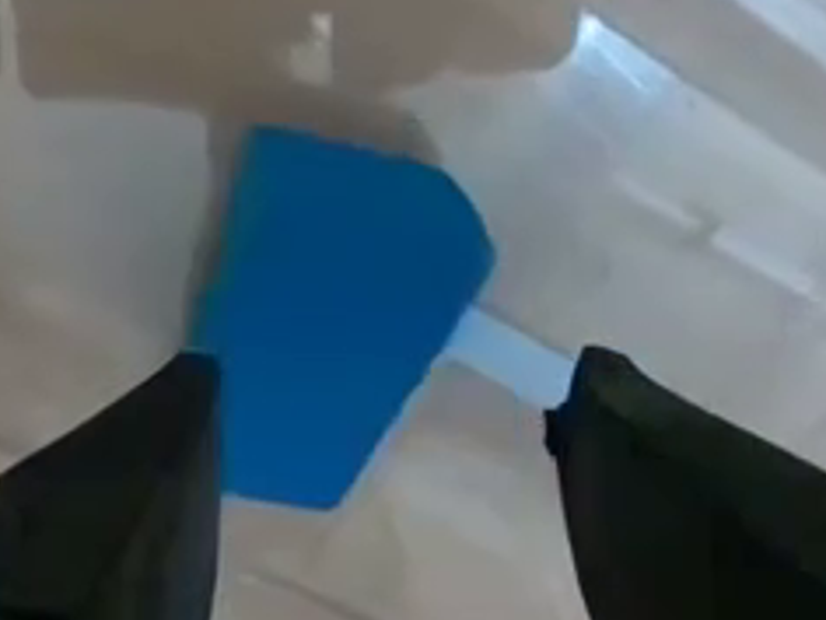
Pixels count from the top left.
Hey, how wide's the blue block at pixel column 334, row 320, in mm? 33 mm, roughly.
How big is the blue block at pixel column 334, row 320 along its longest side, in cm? Looks like 5.2 cm.
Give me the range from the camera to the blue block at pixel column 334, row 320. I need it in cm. Roughly 15.2 cm.
